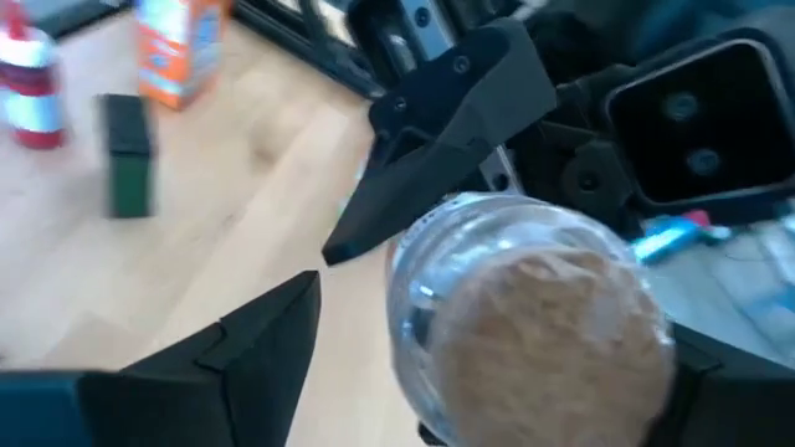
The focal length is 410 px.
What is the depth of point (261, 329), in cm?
7.2
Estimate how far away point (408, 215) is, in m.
0.099
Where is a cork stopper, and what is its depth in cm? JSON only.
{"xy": [553, 345], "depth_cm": 5.5}
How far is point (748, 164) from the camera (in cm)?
11.5
